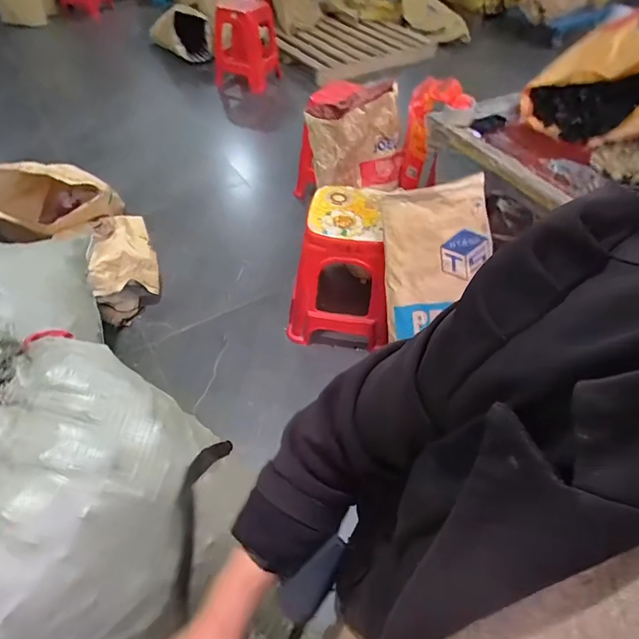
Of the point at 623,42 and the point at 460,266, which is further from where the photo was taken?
the point at 623,42

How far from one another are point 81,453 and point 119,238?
130.5 centimetres

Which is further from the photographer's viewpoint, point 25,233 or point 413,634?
point 25,233

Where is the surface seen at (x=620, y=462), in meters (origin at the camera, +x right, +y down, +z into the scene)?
(0.104, 0.050, 0.145)

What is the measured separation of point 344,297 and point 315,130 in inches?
27.63

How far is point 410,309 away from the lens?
125.9 cm

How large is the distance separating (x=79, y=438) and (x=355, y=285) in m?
1.421

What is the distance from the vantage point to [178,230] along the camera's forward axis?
6.590ft

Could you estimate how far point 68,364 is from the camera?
613 millimetres

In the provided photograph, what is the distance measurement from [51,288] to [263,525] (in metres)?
0.913

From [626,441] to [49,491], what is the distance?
23.21 inches

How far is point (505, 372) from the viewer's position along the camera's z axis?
7.26 inches

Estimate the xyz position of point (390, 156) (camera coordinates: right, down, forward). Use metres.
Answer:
(0.285, -0.657, 1.677)

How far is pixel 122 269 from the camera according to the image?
159.6 cm

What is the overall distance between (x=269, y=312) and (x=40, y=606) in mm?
1314

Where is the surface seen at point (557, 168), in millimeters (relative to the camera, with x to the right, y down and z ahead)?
(689, -436, 1206)

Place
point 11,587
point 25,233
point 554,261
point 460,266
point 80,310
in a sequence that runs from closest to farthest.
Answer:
point 554,261 < point 11,587 < point 80,310 < point 460,266 < point 25,233

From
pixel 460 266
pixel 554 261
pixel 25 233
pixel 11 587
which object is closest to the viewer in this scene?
pixel 554 261

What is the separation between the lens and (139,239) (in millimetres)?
1702

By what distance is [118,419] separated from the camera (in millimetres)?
603

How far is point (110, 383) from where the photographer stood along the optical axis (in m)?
0.635

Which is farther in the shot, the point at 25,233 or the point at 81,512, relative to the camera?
the point at 25,233

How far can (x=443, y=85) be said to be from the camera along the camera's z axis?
1.320 m
